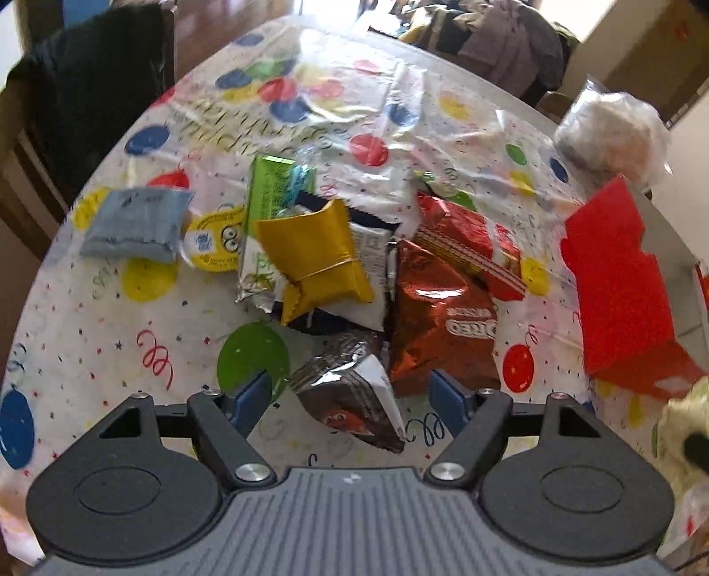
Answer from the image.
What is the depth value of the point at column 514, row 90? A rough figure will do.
Maybe 146 cm.
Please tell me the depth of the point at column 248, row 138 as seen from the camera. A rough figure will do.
The camera is 26 cm from the point at column 248, row 138.
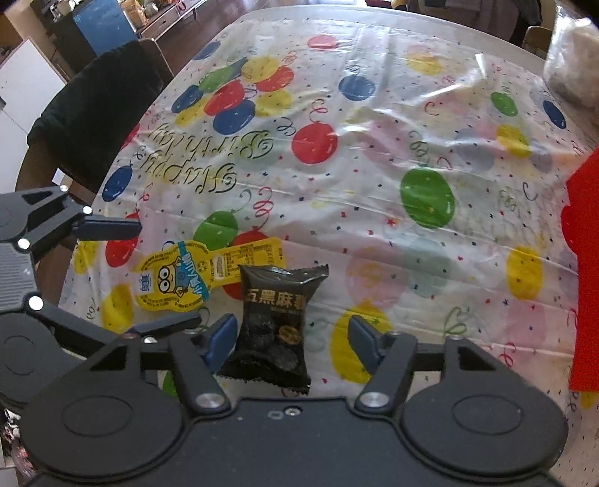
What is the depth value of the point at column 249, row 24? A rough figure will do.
Maybe 33 cm.
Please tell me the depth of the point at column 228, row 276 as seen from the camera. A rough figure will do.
The camera is 19 cm from the point at column 228, row 276.
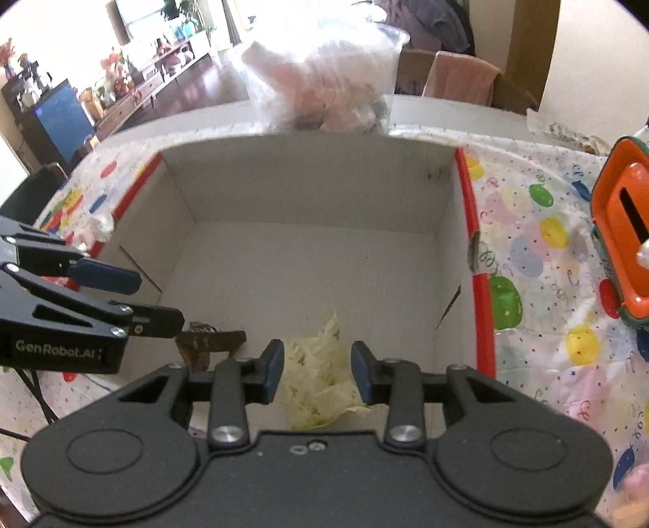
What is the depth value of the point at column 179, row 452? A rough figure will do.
Maybe 5 cm.
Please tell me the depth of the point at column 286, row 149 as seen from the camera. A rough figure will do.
The camera is 24 cm from the point at column 286, row 149.
